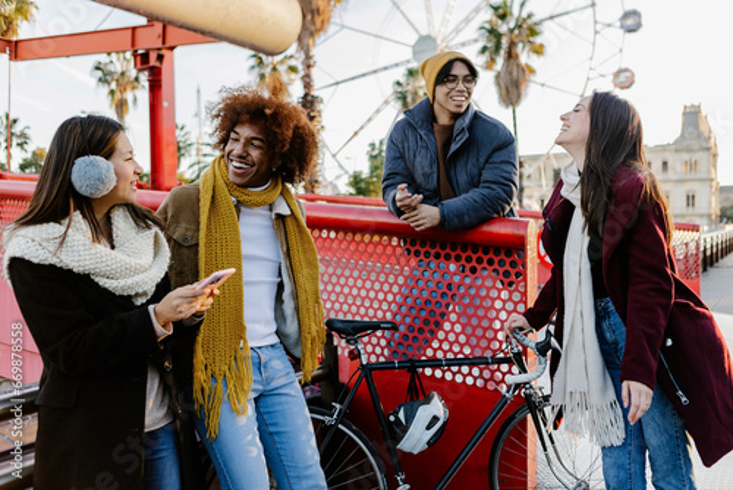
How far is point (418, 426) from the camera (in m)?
2.303
